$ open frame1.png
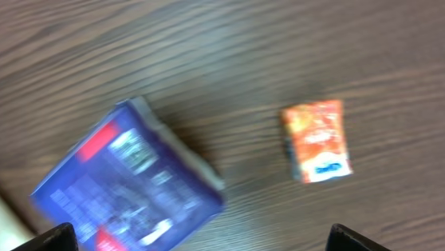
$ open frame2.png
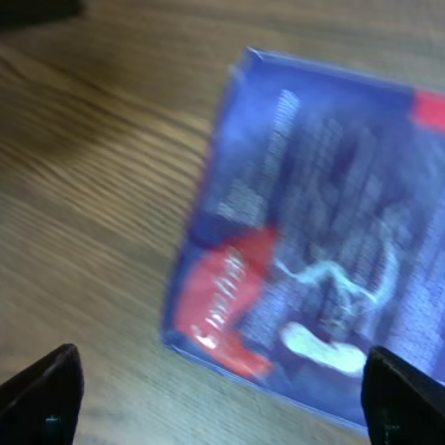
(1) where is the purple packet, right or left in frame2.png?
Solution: right
